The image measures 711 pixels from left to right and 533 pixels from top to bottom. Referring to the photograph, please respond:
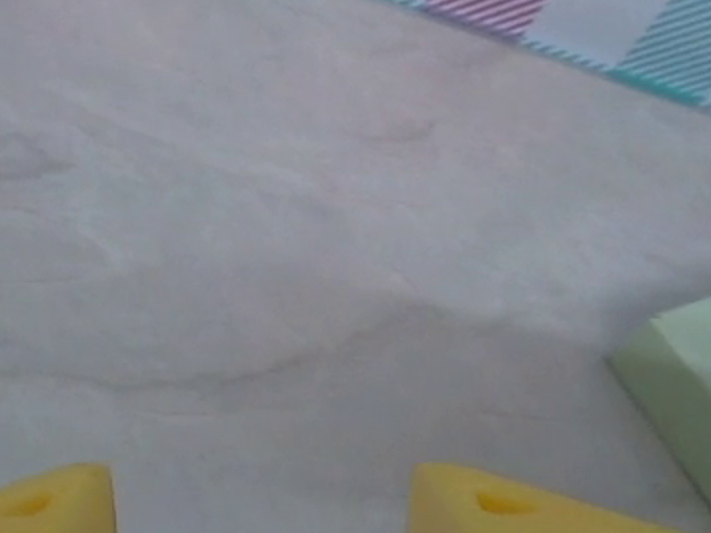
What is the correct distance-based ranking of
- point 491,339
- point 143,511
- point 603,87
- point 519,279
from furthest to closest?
1. point 603,87
2. point 519,279
3. point 491,339
4. point 143,511

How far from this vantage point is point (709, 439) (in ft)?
1.35

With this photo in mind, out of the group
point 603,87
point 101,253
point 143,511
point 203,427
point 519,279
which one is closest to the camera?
point 143,511

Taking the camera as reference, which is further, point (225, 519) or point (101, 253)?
point (101, 253)

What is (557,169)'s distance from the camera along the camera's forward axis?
1.772 ft

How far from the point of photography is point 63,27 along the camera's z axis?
432mm

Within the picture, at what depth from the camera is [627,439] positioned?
0.42 m

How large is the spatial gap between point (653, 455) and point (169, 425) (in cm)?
25.0

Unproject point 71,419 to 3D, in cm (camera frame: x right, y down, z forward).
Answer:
(-11.4, 6.1, 30.7)

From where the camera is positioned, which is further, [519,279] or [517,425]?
[519,279]

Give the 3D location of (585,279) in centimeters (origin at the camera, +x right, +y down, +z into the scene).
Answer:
(13.4, 0.7, 48.5)

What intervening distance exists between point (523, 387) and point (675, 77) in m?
0.39

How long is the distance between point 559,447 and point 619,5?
0.38m

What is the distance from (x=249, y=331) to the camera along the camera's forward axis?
0.37m

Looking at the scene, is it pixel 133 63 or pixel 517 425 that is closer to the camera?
pixel 517 425

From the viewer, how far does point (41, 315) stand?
0.33 m

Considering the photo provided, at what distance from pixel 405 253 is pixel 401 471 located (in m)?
0.13

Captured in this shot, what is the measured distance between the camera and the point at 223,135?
0.43m

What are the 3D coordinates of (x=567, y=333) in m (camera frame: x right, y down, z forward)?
(0.115, 0.036, 0.452)

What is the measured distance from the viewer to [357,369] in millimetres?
380

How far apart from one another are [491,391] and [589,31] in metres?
0.37

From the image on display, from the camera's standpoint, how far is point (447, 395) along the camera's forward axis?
0.39 m

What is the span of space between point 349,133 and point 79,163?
0.17 meters
